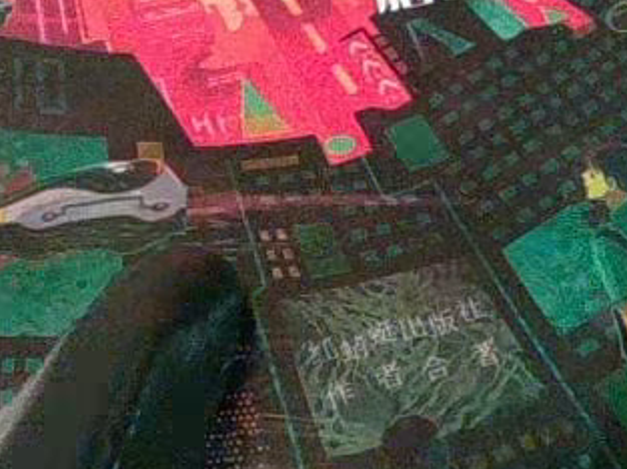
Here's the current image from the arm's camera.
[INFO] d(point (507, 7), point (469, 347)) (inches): 2.3
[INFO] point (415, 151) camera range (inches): 4.6
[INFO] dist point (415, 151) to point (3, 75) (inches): 2.5
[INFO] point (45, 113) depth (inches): 4.8
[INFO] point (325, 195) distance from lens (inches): 4.5
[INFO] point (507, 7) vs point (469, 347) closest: point (469, 347)
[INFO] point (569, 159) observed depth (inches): 4.5
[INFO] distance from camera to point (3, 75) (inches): 4.9
